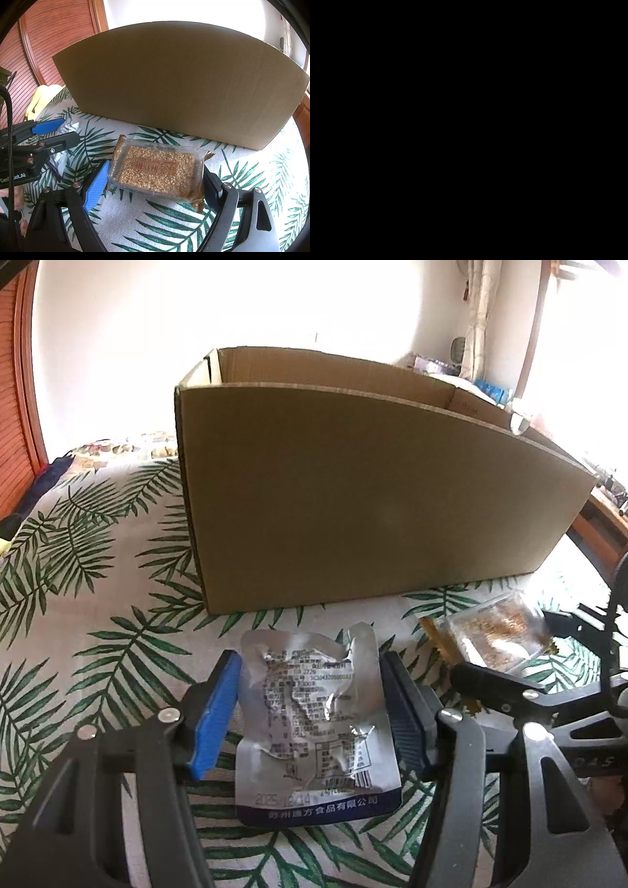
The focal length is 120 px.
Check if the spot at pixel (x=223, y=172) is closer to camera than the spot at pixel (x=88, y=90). Yep
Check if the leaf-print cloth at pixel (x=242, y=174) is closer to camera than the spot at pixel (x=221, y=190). Nope
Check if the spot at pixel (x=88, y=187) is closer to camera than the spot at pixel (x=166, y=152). Yep
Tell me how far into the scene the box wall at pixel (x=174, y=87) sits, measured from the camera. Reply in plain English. 9.3 cm, roughly.
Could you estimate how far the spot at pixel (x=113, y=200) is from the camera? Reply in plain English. It's roughly 10.1 cm from the lens.
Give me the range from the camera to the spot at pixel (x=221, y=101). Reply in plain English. Approximately 8.6 cm.
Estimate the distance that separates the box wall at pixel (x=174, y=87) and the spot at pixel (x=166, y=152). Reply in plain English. My estimate is 5.7 cm.
